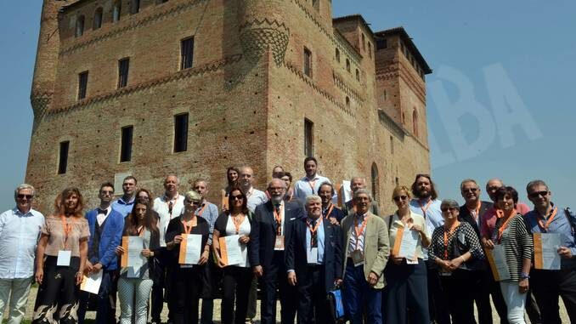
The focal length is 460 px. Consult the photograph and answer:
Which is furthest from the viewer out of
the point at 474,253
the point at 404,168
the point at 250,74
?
the point at 404,168

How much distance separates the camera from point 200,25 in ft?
52.9

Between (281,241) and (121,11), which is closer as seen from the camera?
(281,241)

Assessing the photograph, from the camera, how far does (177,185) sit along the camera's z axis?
6809 millimetres

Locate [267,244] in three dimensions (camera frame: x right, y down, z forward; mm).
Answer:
(-254, 1006, 5578)

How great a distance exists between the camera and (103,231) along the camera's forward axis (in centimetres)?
585

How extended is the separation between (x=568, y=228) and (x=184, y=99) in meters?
13.1

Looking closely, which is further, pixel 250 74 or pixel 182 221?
pixel 250 74

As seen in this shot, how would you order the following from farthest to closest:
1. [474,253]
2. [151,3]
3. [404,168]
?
1. [404,168]
2. [151,3]
3. [474,253]

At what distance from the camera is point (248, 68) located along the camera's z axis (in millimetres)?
14664

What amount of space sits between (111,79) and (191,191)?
1418 cm

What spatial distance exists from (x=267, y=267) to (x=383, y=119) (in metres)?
19.9

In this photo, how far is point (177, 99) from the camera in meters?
16.1

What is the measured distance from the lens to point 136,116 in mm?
16984

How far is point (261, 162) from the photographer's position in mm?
13555

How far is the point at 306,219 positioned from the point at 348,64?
1550 cm

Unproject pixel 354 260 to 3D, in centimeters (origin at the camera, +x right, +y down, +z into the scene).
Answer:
(76, 112, 520)

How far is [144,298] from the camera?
5535 millimetres

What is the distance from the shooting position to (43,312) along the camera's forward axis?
517 cm

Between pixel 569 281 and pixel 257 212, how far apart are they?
3.48 meters

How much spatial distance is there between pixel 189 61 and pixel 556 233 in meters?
13.9

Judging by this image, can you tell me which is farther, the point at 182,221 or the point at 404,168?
the point at 404,168

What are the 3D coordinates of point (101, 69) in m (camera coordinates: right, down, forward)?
(-7.58, -3.76, 18.56)
